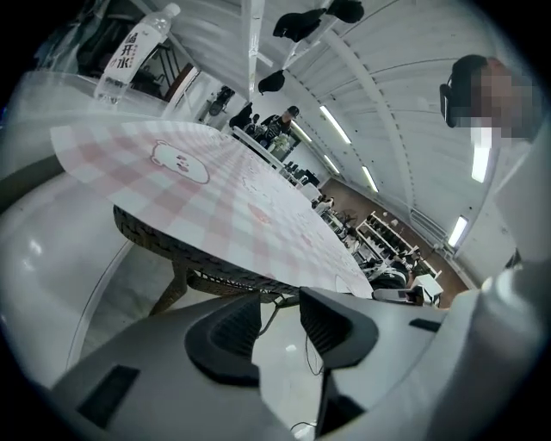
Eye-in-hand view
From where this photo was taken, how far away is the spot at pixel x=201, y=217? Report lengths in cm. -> 9.6 cm
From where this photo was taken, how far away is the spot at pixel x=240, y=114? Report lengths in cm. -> 86.5 cm
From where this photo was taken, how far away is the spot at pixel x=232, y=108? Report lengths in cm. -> 317.9 cm
